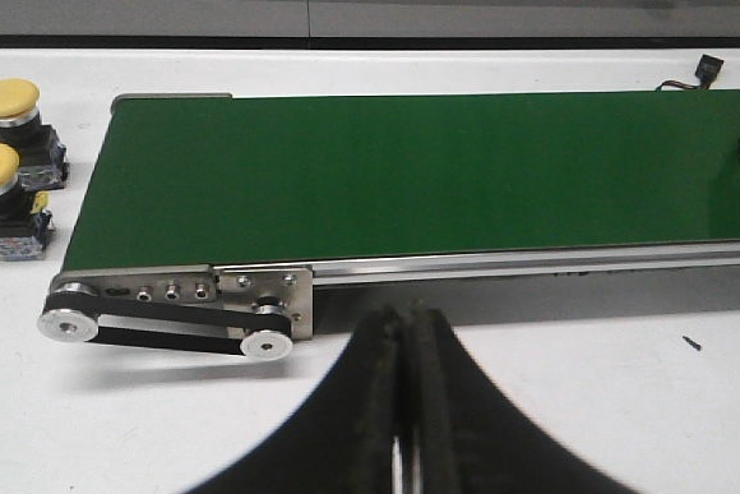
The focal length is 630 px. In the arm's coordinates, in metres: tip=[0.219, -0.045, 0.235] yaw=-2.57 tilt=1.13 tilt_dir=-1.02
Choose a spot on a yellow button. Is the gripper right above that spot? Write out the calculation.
Yellow button: at (14, 96)
Going straight down, the gripper lands: below the image
Offset right in the image ≈ -0.241 m
Offset up in the image ≈ 0.283 m
Image right, in the arm's axes = (cos(yaw), sin(yaw)) = (cos(-2.57), sin(-2.57)) = (-0.841, -0.541)
Image up, in the arm's axes = (-sin(yaw), cos(yaw)) = (0.541, -0.841)
Move = offset right × image right + offset up × image up = -0.241 × (-0.841, -0.541) + 0.283 × (0.541, -0.841) = (0.356, -0.108) m
New position = tip + move = (0.219, -0.045) + (0.356, -0.108) = (0.575, -0.153) m
Distance to move = √(0.356² + (-0.108)²) = 0.372 m
Lined up (within 0.02 m)? 0.372 ≥ 0.02, so no
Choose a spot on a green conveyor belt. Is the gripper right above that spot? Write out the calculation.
Green conveyor belt: at (204, 179)
Going straight down, the gripper lands: below the image
Offset right in the image ≈ -0.104 m
Offset up in the image ≈ 0.220 m
Image right, in the arm's axes = (cos(yaw), sin(yaw)) = (cos(-2.57), sin(-2.57)) = (-0.841, -0.541)
Image up, in the arm's axes = (-sin(yaw), cos(yaw)) = (0.541, -0.841)
Move = offset right × image right + offset up × image up = -0.104 × (-0.841, -0.541) + 0.220 × (0.541, -0.841) = (0.206, -0.129) m
New position = tip + move = (0.219, -0.045) + (0.206, -0.129) = (0.425, -0.174) m
Distance to move = √(0.206² + (-0.129)²) = 0.243 m
Lined up (within 0.02 m)? 0.243 ≥ 0.02, so no
